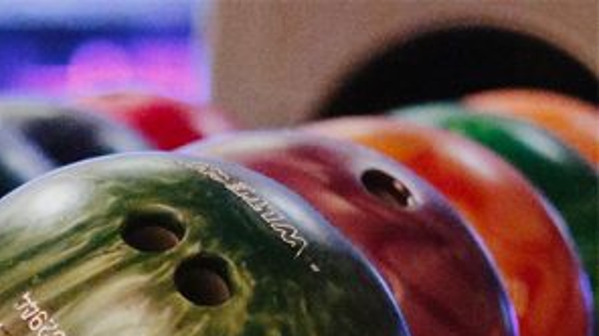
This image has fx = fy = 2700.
[request] ok so the red bowling ball at (417, 280) and the pair of finger holes, which one is further away from the camera in this shot
[reply] The red bowling ball.
